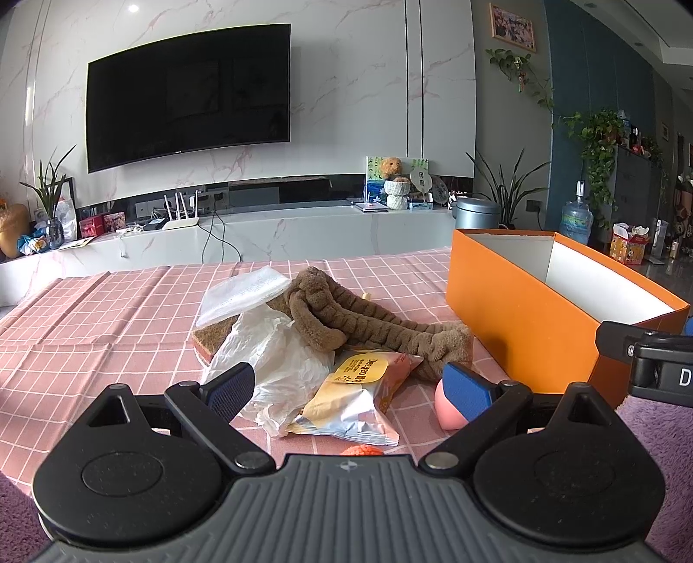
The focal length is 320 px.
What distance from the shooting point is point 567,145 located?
1935mm

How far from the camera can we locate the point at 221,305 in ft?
0.90

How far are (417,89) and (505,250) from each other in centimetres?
162.5

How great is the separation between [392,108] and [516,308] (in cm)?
171.4

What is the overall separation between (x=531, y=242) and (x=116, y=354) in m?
0.64

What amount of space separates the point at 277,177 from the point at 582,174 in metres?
2.39

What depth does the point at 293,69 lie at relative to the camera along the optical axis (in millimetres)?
1445

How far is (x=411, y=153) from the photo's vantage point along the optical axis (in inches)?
69.97

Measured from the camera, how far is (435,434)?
261mm

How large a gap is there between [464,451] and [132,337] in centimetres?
46.7

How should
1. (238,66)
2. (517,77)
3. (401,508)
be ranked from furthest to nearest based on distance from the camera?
(517,77) → (238,66) → (401,508)

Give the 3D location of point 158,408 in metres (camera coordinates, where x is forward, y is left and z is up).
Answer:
(0.083, 0.059, -0.037)

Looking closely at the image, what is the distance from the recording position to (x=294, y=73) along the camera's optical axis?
57.33 inches

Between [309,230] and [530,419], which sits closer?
[530,419]

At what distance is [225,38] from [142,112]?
583 mm

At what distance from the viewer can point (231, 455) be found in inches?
2.43

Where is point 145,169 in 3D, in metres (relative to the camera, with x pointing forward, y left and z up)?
(1.478, 1.159, 0.689)

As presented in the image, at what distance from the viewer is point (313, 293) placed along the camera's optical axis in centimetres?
33.0

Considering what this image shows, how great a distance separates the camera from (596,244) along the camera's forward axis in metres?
2.15

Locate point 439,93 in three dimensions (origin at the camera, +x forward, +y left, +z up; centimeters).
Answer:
(165.2, -54.9, 120.1)

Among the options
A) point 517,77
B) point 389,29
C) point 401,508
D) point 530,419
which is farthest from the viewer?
point 517,77

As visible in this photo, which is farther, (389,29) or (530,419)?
(389,29)

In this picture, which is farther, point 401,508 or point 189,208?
point 189,208
